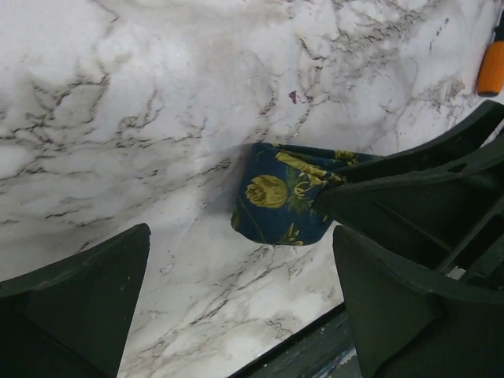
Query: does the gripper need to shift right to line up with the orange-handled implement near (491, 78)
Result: Yes.
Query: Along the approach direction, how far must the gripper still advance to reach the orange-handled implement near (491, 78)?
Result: 10.7 inches.
